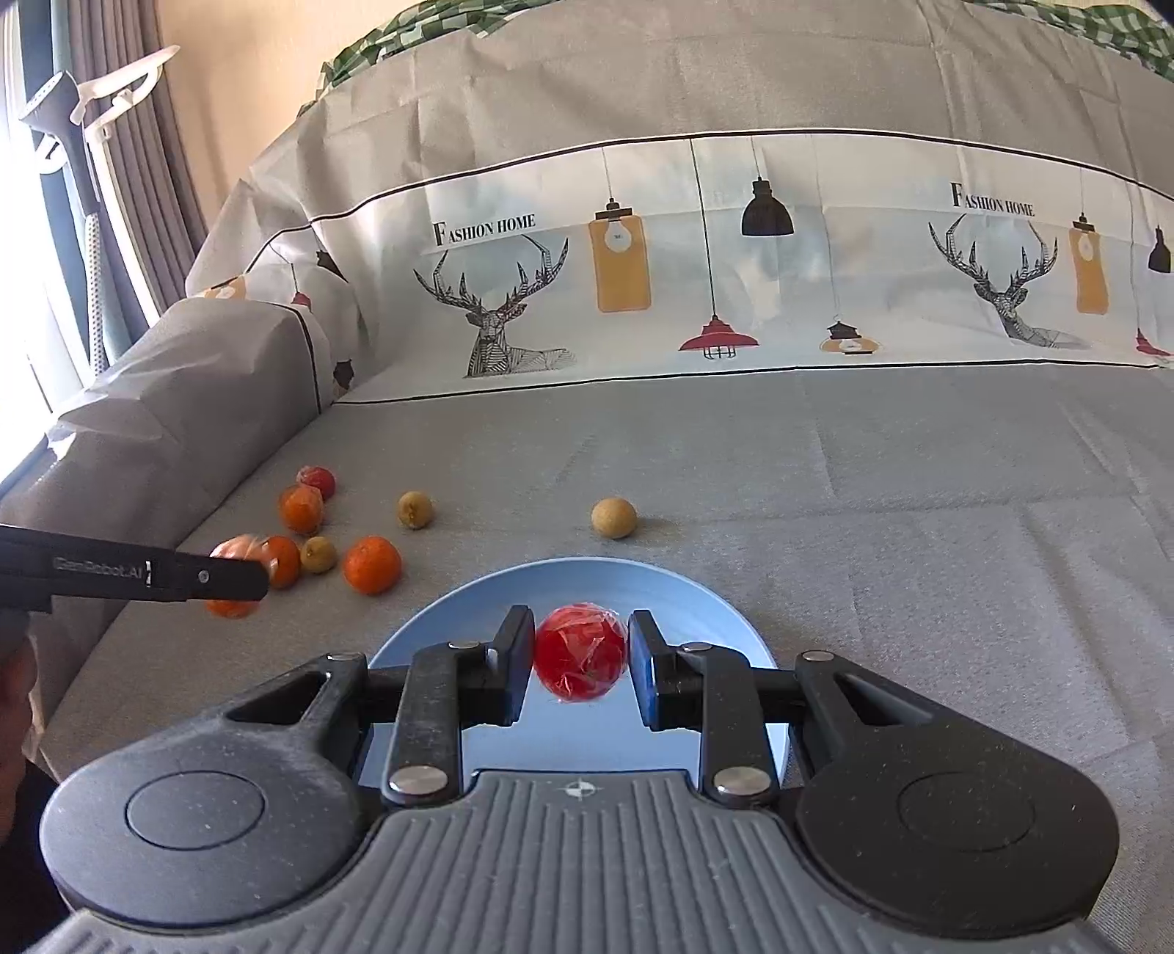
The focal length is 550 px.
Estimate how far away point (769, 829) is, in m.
0.05
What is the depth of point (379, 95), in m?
0.54
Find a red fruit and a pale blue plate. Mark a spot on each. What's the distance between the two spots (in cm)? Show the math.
Red fruit: pixel (580, 647), depth ≈ 12.7 cm
Pale blue plate: pixel (556, 737), depth ≈ 23.8 cm
Offset in the image plane ≈ 7.7 cm
Depth offset = 23.8 - 12.7 = 11.1 cm
Total distance = sqrt(offset in the image plane^2 + depth offset^2) = sqrt(7.7^2 + 11.1^2) = 13.5 cm
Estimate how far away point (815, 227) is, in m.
0.51
